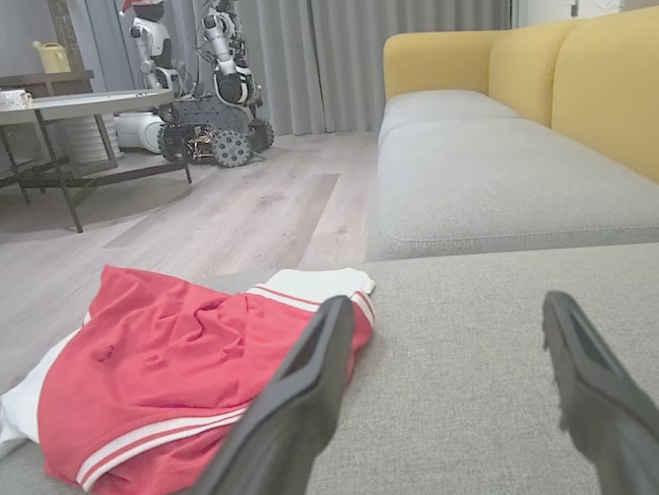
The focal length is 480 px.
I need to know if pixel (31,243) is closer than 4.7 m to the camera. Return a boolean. true
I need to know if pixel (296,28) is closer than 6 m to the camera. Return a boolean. true
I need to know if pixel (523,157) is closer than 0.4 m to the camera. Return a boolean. false
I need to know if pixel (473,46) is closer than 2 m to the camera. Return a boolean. false
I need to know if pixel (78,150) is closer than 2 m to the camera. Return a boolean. false
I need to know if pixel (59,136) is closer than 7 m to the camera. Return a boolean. true
